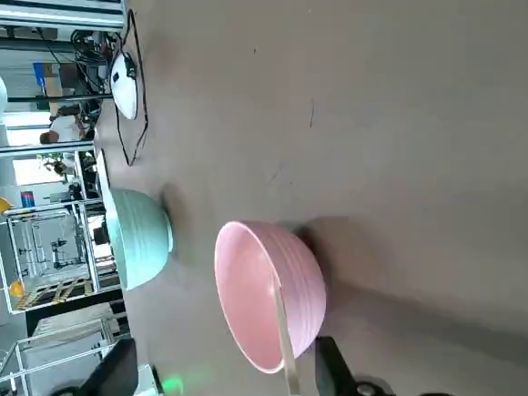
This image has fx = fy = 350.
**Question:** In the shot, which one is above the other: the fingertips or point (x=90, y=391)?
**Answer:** the fingertips

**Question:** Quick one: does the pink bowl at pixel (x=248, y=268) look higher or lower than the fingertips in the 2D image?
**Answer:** higher

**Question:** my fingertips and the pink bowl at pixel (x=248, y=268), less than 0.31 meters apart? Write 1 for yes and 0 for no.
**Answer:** 1

